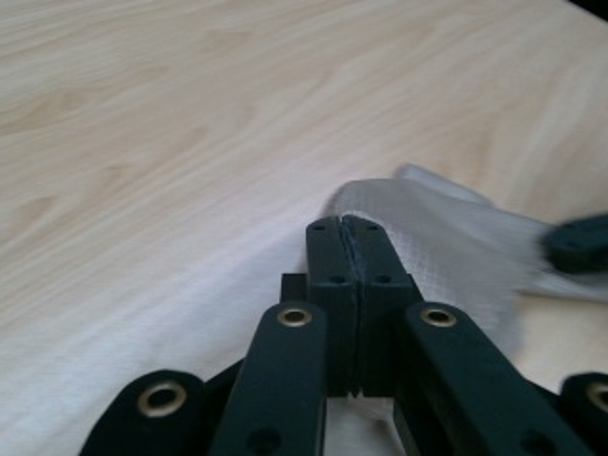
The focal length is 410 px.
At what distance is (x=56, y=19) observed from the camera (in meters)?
0.266

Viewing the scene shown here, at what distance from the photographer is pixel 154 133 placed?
22.2 cm

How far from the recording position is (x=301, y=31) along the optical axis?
297mm

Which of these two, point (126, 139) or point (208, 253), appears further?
point (126, 139)

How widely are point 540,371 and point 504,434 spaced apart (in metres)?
0.155

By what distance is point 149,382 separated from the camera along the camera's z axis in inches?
2.43

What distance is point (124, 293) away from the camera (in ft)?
0.558

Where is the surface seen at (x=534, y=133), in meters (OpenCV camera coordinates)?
(0.150, -0.061, 0.268)

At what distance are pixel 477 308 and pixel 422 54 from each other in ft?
0.669

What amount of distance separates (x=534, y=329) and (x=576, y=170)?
12.2cm

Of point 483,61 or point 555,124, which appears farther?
point 483,61

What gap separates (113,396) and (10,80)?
0.192 meters

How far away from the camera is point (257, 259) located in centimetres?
18.8

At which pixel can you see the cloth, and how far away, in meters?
(453,244), 0.197 meters

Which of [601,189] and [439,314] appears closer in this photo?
[439,314]

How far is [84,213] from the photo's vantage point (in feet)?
0.620

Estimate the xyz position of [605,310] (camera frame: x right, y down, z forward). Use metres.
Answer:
(0.145, 0.040, 0.199)

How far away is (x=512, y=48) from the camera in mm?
325
